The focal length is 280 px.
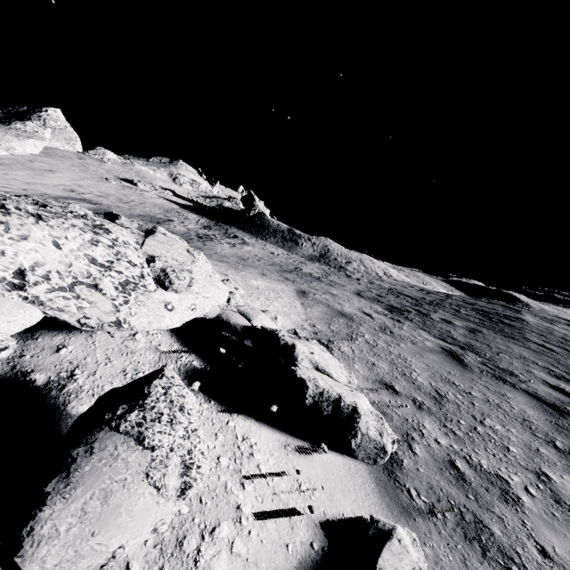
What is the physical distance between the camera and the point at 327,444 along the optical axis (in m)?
2.67

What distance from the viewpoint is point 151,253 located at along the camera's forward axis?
2992 mm

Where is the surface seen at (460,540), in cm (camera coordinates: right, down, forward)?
(133, 195, 217)

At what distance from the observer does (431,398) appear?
415 centimetres

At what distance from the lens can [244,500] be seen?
70.6 inches

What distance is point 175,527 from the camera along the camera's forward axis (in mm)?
1528

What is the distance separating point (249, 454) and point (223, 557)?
2.20ft

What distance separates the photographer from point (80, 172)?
29.8 meters

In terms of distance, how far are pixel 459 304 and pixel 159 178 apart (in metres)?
46.6

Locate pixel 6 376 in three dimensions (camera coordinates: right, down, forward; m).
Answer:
(-1.90, 0.62, 1.94)

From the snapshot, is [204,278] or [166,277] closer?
[166,277]

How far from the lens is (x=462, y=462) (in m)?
3.00

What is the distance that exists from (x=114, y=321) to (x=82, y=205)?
2170 centimetres

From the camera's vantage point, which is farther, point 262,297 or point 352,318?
point 352,318

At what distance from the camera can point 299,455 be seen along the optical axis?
2375 mm

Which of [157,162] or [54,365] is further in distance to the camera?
[157,162]

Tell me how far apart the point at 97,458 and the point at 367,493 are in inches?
80.6

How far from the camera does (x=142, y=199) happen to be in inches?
1185

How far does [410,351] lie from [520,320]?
10255 millimetres

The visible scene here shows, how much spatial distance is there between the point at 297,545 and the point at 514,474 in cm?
272

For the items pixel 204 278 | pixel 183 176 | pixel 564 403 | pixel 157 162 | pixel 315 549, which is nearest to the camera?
pixel 315 549

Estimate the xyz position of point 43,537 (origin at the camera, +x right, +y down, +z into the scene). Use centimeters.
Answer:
(-92, 96, 109)

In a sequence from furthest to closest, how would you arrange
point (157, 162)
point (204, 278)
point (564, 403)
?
point (157, 162)
point (564, 403)
point (204, 278)
